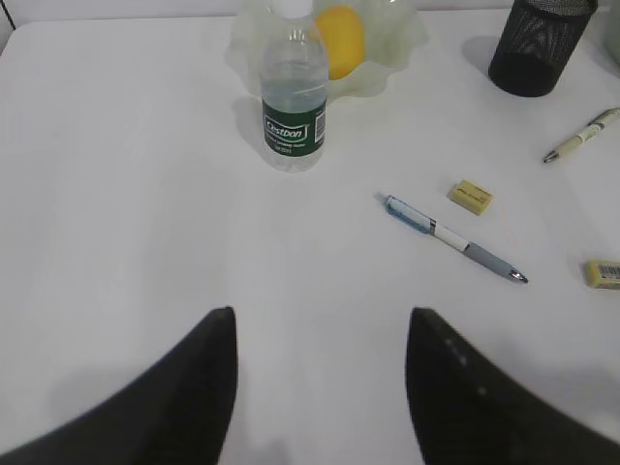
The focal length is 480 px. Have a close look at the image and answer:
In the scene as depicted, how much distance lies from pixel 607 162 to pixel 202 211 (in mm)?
410

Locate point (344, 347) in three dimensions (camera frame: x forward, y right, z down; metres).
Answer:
(0.363, 0.026, 0.101)

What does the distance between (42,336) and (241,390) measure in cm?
15.8

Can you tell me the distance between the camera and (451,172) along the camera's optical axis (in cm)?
47.7

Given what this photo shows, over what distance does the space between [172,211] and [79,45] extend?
0.303 metres

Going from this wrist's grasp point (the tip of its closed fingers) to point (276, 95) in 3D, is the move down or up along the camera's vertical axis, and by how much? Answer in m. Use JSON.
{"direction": "up", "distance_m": 0.133}

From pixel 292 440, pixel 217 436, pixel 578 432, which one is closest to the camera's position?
pixel 578 432

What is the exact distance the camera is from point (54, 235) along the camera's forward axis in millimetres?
419

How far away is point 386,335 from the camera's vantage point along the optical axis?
370 millimetres

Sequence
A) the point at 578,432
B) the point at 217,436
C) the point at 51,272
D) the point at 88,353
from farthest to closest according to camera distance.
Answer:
the point at 51,272 > the point at 88,353 > the point at 217,436 > the point at 578,432

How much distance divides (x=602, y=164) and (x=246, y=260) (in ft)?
1.221

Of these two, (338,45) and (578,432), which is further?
(338,45)

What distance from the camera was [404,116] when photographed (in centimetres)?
52.8

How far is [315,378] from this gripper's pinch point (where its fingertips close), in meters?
0.244

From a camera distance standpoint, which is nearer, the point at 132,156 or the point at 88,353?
the point at 88,353

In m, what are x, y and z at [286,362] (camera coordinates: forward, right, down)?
(0.354, -0.018, 0.110)

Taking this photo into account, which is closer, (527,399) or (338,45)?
(527,399)

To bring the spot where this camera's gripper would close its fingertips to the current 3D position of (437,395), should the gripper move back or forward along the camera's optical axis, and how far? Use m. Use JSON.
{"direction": "back", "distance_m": 0.026}

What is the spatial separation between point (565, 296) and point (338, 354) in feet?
0.641

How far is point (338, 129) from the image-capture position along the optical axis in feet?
1.682

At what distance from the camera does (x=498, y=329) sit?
14.80 inches

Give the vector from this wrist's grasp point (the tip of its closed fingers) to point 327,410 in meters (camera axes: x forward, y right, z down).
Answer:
(0.215, 0.010, 0.105)

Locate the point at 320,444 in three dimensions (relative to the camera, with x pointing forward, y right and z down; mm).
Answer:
(321, 7, 154)

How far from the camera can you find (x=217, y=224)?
43.2cm

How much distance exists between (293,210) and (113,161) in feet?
0.618

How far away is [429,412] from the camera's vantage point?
0.328 ft

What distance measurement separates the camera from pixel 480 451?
0.237 feet
